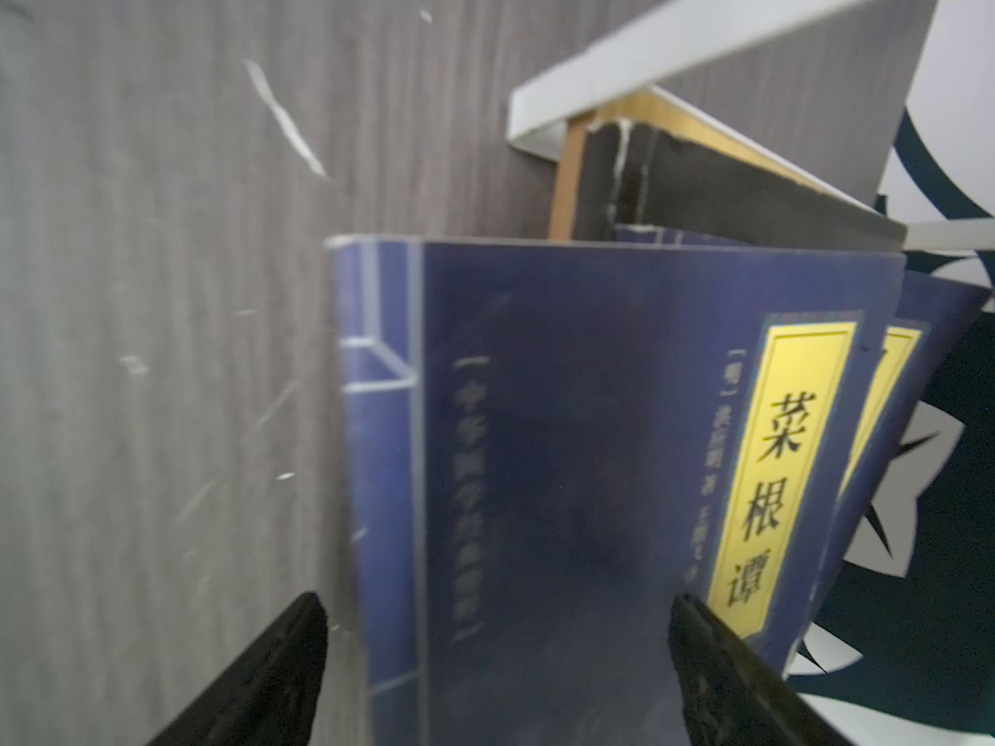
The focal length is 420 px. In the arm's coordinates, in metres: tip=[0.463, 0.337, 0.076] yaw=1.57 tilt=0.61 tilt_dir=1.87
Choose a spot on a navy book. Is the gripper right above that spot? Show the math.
Navy book: pixel (507, 485)
Where the gripper would land: (404, 497)
Offset right in the picture: about -0.007 m (as if seen from straight overhead; perspective puts the point's pixel right of the landing spot)
Offset up in the picture: about 0.039 m
Picture right, in the arm's axes = (cos(yaw), sin(yaw)) = (cos(1.57), sin(1.57)) = (0.001, 1.000)
Picture up, in the arm's axes = (-sin(yaw), cos(yaw)) = (-1.000, 0.001)
Move = offset right * picture right + offset up * picture up = -0.007 * (0.001, 1.000) + 0.039 * (-1.000, 0.001) = (-0.039, -0.007) m
Target = tip + move = (0.463, 0.337) + (-0.039, -0.007) = (0.424, 0.330) m
Distance to move = sqrt((-0.039)^2 + (-0.007)^2) = 0.040 m
Lined up (within 0.02 m)? 0.040 >= 0.02, so no
